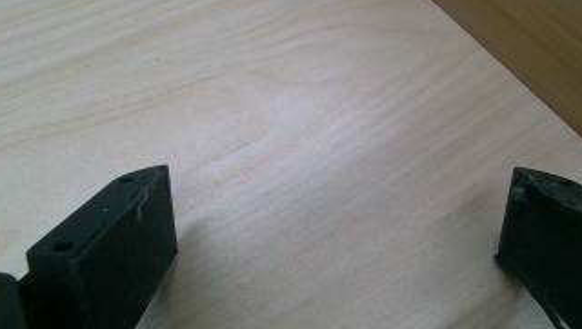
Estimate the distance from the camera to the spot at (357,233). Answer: I'd say 10.1 cm.
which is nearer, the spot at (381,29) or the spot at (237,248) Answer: The spot at (237,248) sits closer.
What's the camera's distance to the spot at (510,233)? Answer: It's about 8.3 cm away.
